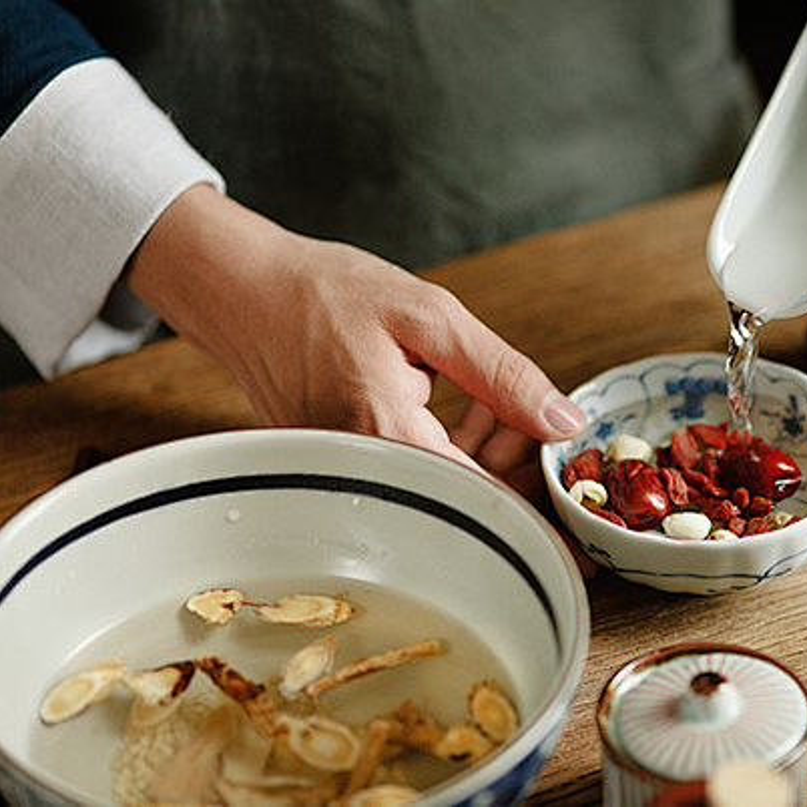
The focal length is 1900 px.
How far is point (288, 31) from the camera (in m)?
0.90
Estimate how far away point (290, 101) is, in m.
0.92
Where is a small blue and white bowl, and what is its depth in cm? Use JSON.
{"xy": [701, 402], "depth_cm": 77.9}
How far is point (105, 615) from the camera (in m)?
0.62
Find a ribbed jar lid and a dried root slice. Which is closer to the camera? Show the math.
Ribbed jar lid: at (703, 711), depth ≈ 54.6 cm
Dried root slice: at (372, 665), depth ≈ 60.2 cm
Depths: 54.6 < 60.2
Closer to the camera: ribbed jar lid
